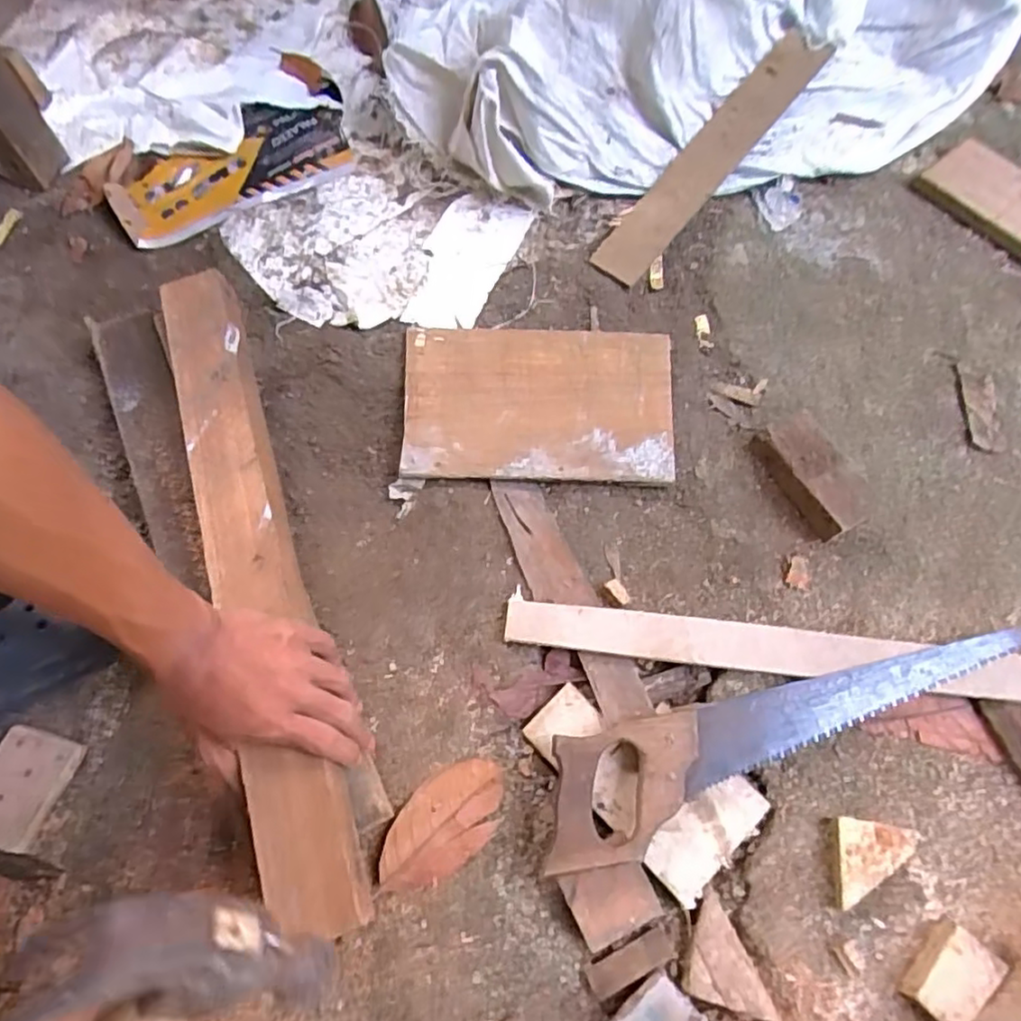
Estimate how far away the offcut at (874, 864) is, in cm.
49.6
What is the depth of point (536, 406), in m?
0.652
